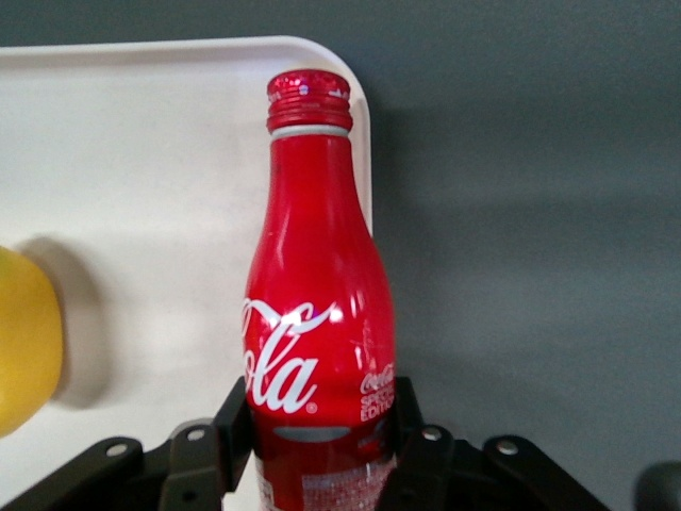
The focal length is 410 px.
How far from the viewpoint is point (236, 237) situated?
18.7 cm

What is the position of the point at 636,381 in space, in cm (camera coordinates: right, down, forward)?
(13.7, 5.9, 19.1)

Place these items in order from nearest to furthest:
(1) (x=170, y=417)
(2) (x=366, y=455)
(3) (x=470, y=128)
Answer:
(2) (x=366, y=455) < (3) (x=470, y=128) < (1) (x=170, y=417)

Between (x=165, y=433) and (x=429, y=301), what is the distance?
144mm

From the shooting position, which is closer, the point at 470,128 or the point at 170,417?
the point at 470,128

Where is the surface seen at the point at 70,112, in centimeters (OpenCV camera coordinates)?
(-12.3, -6.4, 18.2)

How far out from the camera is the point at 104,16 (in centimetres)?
17.7

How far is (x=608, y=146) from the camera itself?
17.8 centimetres

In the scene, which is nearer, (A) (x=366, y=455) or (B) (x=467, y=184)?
(A) (x=366, y=455)

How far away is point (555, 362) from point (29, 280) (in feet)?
0.773

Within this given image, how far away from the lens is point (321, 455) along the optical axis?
118mm

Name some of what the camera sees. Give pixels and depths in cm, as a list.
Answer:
- tray [161, 139]: 18.2 cm
- coke bottle [320, 289]: 11.7 cm

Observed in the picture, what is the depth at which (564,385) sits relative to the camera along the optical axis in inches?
7.56

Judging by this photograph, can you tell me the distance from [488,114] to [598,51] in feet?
0.173

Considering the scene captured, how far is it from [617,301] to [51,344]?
0.254 meters

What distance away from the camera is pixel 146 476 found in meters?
0.098

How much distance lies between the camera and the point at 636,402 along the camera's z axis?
192 millimetres

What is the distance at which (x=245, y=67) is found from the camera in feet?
0.581
